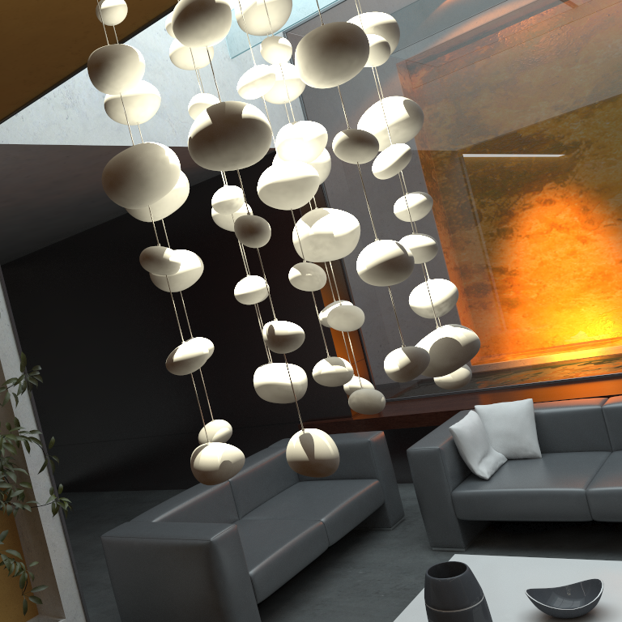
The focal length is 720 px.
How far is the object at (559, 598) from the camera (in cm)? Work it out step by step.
Edges: (527, 596), (602, 583)
True span: about 33.0 cm
Span in the image = sqrt((602 - 527)^2 + (596 - 583)^2) = 76 px
Distance from the camera = focal length * true span / span in the image = 720 * 33.0 / 76 = 312.6 cm
